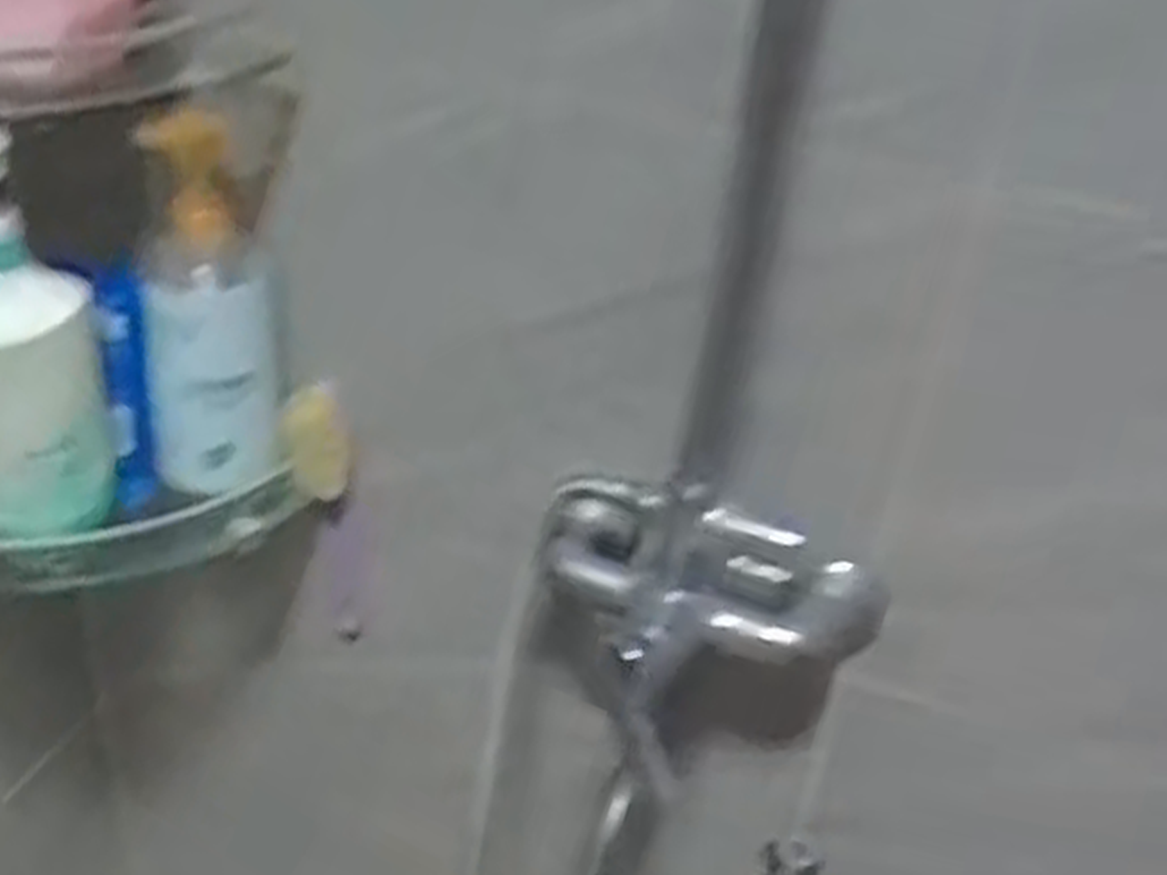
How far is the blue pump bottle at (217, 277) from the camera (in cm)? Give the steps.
Edges: (195, 106), (222, 494)
Physical size ≈ 23.0 cm
Size in the image = sqrt((222 - 195)^2 + (494 - 106)^2) = 389 px
Focal length ≈ 1400 px
Distance = focal length * physical size / size in the image = 1400 * 23.0 / 389 = 82.8 cm
